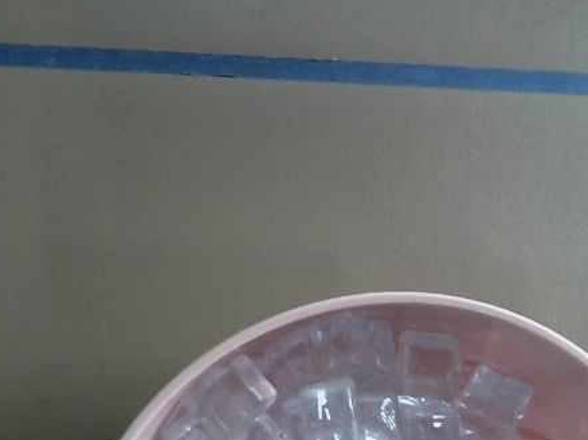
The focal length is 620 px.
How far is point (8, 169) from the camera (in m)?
0.28
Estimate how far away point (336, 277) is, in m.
0.29
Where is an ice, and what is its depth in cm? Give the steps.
Location: (428, 356)
Edges: (425, 396), (433, 333)
Size in the image = √((433 − 425)² + (396 − 333)²) = 64 px
Real size ≈ 2.4 cm
Distance = focal length × real size ÷ size in the image = 620 × 2.4 ÷ 64 = 23.2 cm
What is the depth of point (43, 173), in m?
0.28
